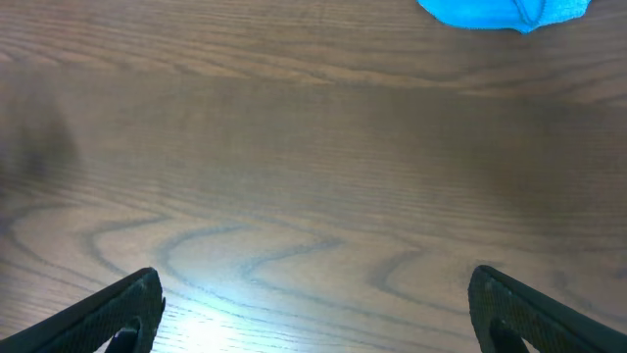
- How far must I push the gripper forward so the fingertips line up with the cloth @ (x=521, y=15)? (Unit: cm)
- About 32.0 centimetres along the axis.
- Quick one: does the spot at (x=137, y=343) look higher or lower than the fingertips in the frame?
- In the frame, the spot at (x=137, y=343) appears lower than the fingertips.
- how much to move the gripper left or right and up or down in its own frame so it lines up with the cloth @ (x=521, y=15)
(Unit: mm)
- Shift 231 millimetres to the right and 88 millimetres up.
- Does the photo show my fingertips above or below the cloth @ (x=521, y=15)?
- The fingertips appear below the cloth @ (x=521, y=15) in the photo.
